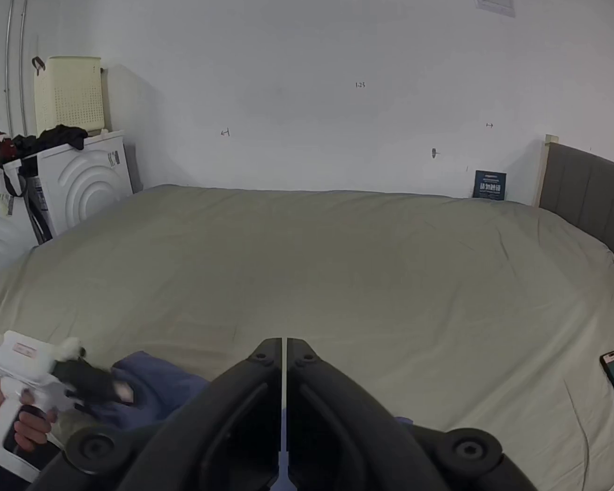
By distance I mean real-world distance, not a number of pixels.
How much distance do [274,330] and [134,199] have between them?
104.3 cm

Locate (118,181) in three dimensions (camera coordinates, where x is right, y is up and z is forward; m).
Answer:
(-0.998, 0.329, 1.153)

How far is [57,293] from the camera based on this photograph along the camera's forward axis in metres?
0.45

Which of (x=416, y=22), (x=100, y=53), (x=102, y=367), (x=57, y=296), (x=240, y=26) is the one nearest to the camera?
(x=102, y=367)

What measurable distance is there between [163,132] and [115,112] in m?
0.42

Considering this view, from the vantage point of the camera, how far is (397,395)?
0.32 m

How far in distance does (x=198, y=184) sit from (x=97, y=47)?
1.19 m

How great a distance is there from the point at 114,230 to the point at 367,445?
986 mm

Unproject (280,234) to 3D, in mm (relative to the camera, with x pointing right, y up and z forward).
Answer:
(-74, 30, 739)

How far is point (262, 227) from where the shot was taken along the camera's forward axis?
0.79 m

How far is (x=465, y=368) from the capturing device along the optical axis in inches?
13.33

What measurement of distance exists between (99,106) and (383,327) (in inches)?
68.41

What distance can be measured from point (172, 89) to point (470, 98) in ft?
4.73

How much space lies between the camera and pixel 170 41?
964 millimetres

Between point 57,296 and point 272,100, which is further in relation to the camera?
point 272,100

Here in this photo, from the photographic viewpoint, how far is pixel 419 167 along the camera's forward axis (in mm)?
1102

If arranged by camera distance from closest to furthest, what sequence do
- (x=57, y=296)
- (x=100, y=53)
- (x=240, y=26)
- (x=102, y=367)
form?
1. (x=102, y=367)
2. (x=57, y=296)
3. (x=240, y=26)
4. (x=100, y=53)

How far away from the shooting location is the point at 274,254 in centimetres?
64.5

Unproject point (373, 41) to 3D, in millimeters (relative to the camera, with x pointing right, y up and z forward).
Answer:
(296, 842, 879)

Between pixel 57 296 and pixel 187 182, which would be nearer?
pixel 57 296

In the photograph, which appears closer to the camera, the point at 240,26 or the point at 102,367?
the point at 102,367

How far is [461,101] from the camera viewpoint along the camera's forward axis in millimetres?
928

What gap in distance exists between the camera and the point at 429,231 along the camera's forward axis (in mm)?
748
